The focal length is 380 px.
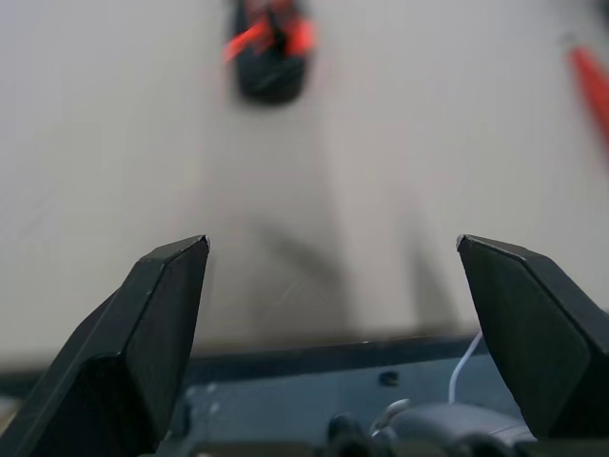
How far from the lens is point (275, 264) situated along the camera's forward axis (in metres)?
0.119

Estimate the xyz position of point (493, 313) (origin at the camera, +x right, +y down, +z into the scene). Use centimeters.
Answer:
(4.4, 1.9, 8.6)

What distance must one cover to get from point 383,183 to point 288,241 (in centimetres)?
4.5

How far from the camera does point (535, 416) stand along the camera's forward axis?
7.1 centimetres

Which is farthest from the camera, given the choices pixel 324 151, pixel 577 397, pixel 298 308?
pixel 324 151

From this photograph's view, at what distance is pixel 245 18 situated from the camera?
0.157 metres

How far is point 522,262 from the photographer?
0.248ft

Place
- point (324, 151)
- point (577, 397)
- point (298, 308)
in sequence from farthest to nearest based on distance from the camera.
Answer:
point (324, 151), point (298, 308), point (577, 397)

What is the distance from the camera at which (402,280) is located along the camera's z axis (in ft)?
0.406

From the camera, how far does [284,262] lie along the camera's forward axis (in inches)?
4.74

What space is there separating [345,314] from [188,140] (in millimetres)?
83

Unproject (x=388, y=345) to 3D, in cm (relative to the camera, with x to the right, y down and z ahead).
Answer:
(2.6, 3.5, 11.5)

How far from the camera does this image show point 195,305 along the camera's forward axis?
0.313 ft

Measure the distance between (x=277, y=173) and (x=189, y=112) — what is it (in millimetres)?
42

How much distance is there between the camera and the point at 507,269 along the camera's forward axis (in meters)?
0.080

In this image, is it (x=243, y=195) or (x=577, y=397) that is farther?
(x=243, y=195)

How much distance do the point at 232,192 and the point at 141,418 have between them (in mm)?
80

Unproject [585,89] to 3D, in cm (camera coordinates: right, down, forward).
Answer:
(14.3, -7.2, 18.9)

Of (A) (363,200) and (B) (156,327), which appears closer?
(B) (156,327)

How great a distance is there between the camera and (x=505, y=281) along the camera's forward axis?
0.264 feet

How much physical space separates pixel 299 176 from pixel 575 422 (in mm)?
103

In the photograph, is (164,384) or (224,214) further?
(224,214)

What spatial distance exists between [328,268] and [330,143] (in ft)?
0.172
